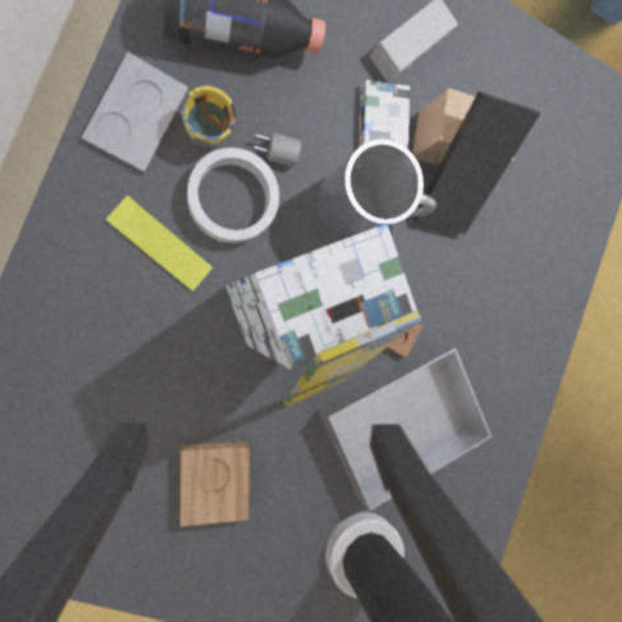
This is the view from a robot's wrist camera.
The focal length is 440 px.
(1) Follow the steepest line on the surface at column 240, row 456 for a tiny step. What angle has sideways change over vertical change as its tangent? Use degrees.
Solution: 90
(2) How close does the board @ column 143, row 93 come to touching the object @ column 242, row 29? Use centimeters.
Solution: 2.8
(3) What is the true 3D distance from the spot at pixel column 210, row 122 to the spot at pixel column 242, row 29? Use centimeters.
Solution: 9.2
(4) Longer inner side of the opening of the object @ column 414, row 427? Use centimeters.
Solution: 16.3
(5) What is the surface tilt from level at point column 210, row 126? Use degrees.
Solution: 0
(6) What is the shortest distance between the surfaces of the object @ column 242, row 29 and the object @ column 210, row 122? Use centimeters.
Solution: 5.0
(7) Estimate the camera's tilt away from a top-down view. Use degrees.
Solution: 17
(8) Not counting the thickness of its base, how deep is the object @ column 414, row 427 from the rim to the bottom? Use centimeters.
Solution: 3.5
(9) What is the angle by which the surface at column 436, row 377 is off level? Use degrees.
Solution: 0
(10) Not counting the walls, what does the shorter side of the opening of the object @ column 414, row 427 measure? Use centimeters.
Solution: 11.1
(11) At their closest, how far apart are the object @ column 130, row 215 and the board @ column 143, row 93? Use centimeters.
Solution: 3.0
